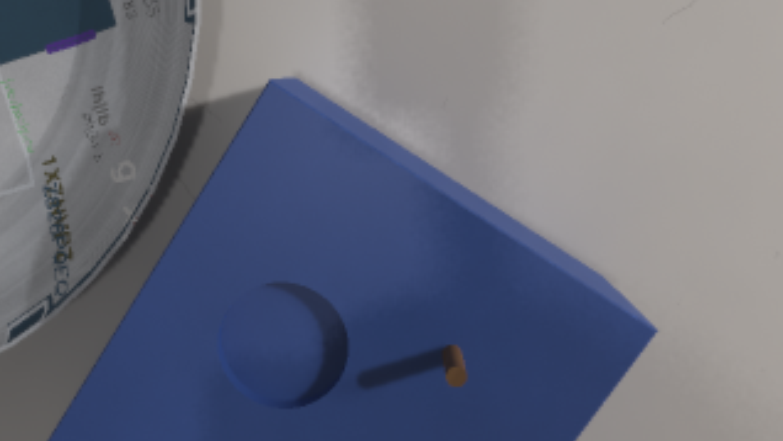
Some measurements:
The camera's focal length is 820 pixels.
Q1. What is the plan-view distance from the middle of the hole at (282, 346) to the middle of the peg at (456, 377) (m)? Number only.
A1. 0.04

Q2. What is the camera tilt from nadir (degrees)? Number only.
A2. 11

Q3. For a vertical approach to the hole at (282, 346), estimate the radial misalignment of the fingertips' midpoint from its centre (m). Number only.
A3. 0.03

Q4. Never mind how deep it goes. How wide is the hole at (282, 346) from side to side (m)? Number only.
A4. 0.03

